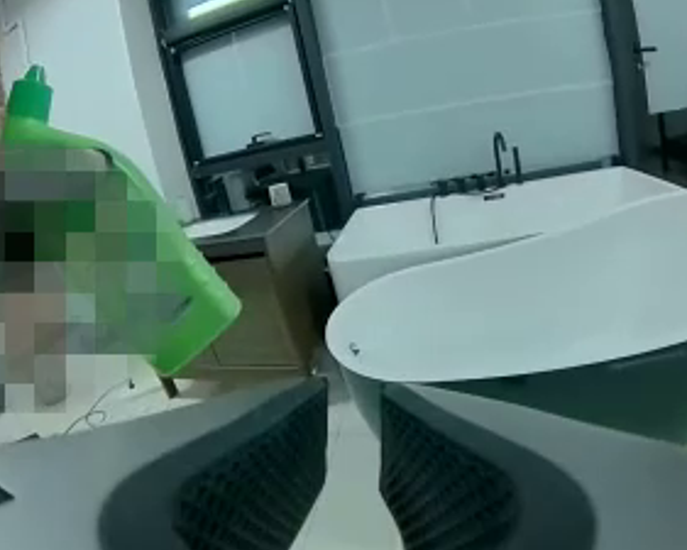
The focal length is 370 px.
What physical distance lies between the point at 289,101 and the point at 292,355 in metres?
1.324

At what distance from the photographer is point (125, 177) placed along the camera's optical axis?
21.0cm

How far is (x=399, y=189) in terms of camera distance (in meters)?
1.948

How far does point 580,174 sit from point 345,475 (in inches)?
66.57

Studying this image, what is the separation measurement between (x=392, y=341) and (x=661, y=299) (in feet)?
2.836

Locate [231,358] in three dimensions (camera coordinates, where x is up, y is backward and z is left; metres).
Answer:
(-0.329, -1.424, 0.434)

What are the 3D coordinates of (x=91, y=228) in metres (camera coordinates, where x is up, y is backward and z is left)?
(0.024, -0.208, 0.159)

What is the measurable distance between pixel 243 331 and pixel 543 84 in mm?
1810

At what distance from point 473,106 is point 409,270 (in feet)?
3.476

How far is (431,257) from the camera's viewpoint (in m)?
1.216

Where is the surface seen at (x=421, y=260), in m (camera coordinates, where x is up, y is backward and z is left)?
(0.046, -1.230, -0.263)

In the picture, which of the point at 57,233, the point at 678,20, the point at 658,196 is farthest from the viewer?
the point at 678,20

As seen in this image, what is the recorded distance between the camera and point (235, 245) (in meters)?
1.186

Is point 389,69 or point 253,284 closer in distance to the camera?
point 253,284

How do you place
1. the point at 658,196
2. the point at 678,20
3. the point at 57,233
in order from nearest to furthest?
the point at 57,233 < the point at 658,196 < the point at 678,20

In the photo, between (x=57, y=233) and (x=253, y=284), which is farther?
(x=253, y=284)

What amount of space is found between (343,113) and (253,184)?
2.201ft

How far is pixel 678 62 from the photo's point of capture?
50.58 inches

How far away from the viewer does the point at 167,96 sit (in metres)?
1.903

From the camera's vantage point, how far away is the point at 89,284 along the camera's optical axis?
0.713ft

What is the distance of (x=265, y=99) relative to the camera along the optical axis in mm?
1861

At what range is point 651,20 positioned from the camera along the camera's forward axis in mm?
1229
